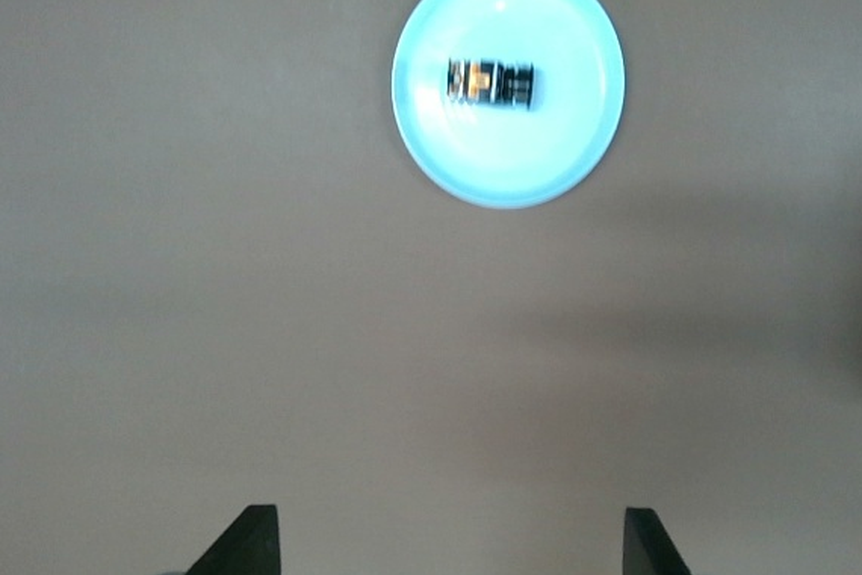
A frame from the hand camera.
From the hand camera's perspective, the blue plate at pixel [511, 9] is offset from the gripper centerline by 27.7 cm up.
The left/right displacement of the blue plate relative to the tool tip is 2.8 cm right.
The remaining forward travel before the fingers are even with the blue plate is 31.9 cm.
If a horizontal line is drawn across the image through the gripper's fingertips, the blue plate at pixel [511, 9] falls above it.
